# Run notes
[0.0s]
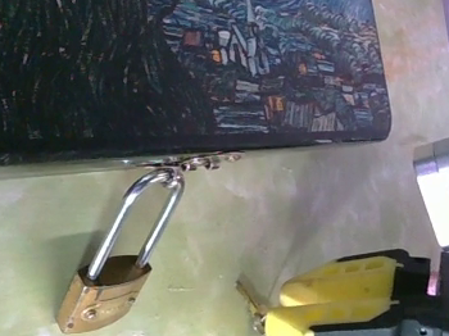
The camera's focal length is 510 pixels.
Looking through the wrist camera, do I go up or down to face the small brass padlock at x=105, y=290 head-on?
Head down to aim at the small brass padlock at x=105, y=290.

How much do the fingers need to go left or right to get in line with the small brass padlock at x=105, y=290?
4.0 centimetres left to line up with the small brass padlock at x=105, y=290.

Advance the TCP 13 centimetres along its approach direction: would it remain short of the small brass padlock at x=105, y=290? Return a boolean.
false

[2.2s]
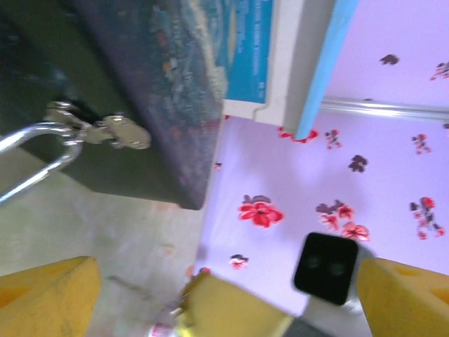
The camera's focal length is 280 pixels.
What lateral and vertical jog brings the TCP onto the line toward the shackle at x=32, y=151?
That's 10.5 centimetres left and 1.0 centimetres up.

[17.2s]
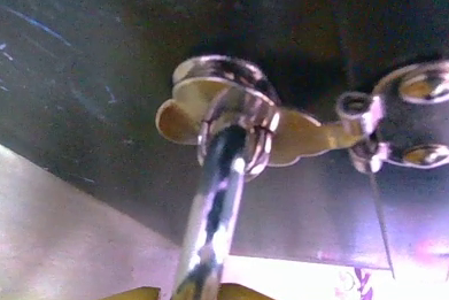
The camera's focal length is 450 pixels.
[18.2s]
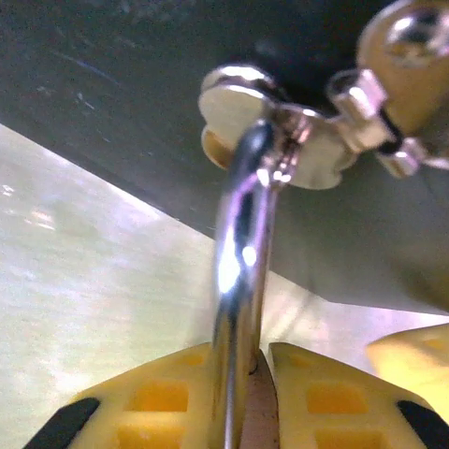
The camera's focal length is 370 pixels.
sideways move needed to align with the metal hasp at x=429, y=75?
Just about 1.9 centimetres right.

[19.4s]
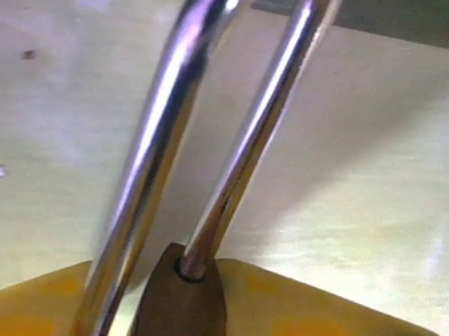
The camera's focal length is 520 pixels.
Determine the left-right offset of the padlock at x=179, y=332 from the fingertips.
0.4 centimetres right.

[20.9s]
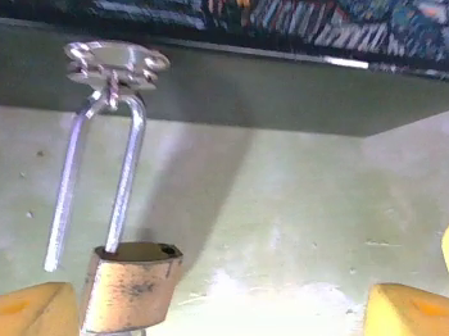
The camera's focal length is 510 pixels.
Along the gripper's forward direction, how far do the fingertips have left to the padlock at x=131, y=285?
Estimated 4.3 centimetres.

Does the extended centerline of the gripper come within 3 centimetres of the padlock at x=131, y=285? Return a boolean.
false

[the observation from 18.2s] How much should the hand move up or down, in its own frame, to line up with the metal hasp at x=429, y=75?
About 6.7 centimetres up.

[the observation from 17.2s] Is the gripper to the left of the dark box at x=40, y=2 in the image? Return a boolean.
false

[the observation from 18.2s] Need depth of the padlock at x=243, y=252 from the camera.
Depth: 5.7 centimetres.

